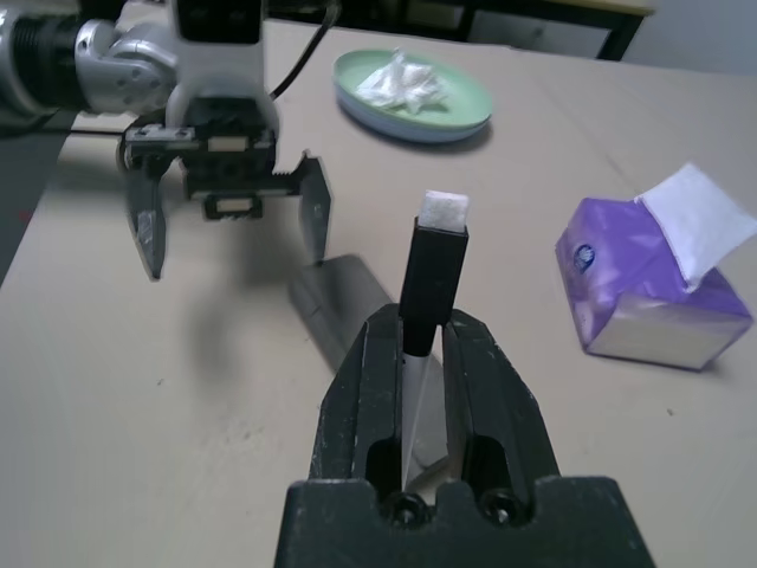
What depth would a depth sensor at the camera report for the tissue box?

316 millimeters

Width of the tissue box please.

90 millimeters

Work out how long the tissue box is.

142 millimeters

